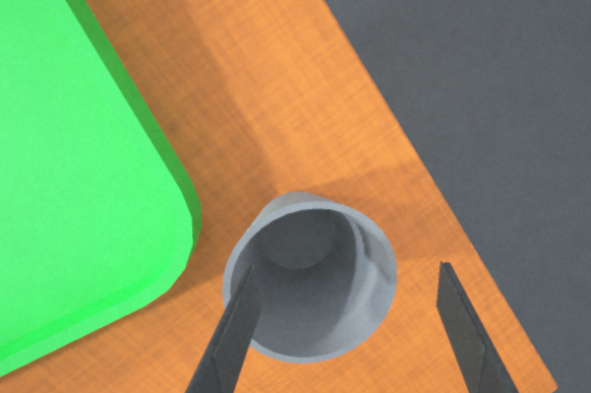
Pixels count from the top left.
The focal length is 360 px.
end effector aim correction toward pixel (315, 52)	left 1.7 cm; up 8.6 cm
gap fingertips the cup	7.9 cm
in-plane offset from the gripper's centerline to pixel (108, 363)	left 14.3 cm; down 8.6 cm
